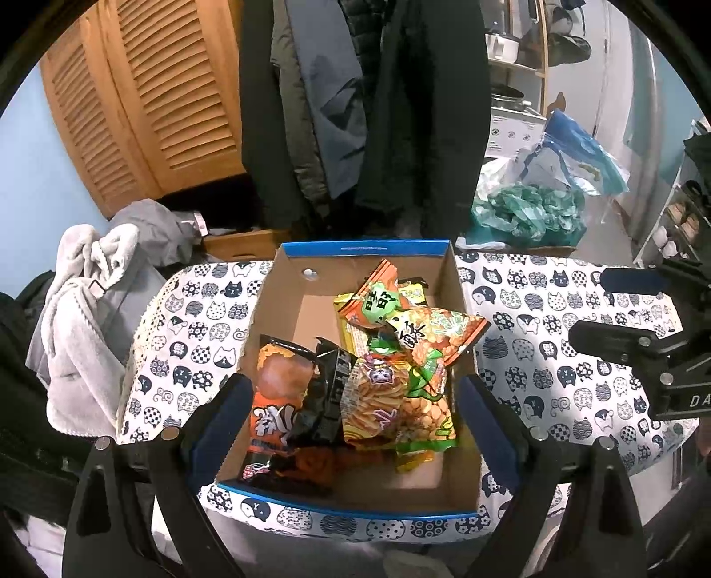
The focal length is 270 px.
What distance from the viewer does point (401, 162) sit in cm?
56.8

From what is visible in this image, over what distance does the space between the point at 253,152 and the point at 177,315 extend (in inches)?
15.00

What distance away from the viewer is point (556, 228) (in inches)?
17.97

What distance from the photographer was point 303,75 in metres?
0.370

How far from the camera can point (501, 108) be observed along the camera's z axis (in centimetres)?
53.0

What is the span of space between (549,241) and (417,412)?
1.802ft

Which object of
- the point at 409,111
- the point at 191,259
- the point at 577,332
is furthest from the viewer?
the point at 191,259

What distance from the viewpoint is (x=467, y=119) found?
381mm

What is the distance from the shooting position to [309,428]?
226mm

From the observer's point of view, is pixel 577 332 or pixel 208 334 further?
pixel 208 334

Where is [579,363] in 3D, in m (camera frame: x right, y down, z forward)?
(0.360, 0.102, 0.315)

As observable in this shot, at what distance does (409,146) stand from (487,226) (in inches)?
10.01

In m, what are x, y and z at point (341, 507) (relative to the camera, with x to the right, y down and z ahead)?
(-0.011, 0.177, 0.184)

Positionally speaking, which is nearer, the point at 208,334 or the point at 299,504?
the point at 299,504

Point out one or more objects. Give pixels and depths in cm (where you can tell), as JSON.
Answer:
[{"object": "grey robe", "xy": [85, 311]}, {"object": "cat-print tablecloth", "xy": [556, 356], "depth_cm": 32.8}]

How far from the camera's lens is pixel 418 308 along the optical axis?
0.851 ft

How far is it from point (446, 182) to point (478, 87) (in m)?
0.207

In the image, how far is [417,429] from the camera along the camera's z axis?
0.229 meters
